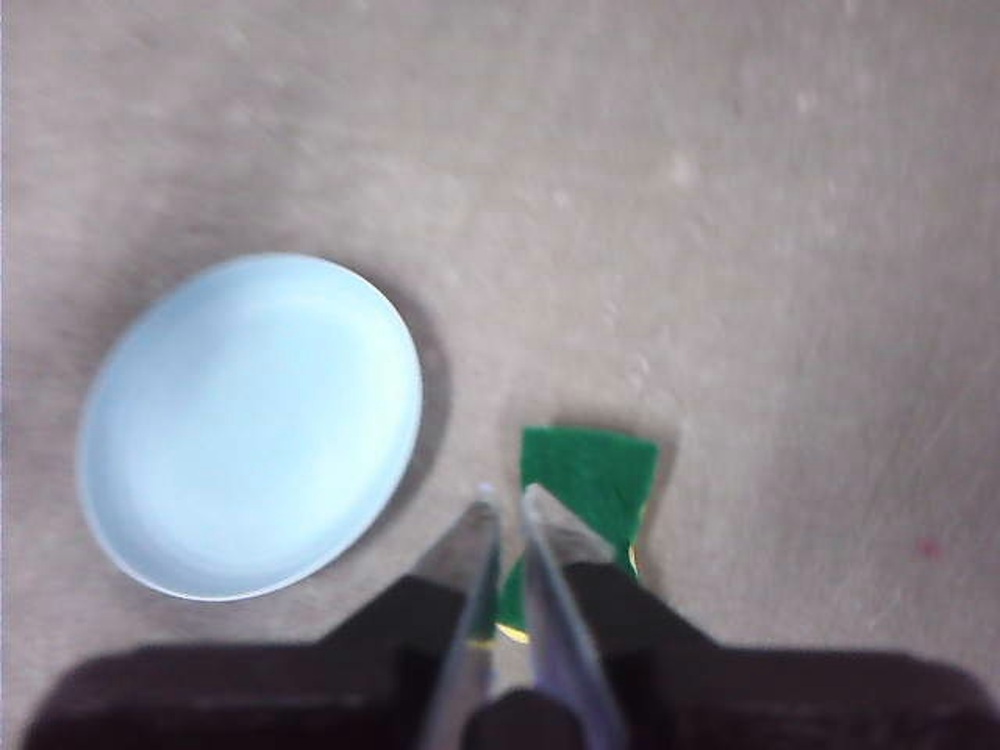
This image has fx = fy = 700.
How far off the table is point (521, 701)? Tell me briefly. Its height is 28.6 centimetres.
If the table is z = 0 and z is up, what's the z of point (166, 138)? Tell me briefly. Its height is 0.0 centimetres.
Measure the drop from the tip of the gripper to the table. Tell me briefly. I'd estimate 23.4 centimetres.
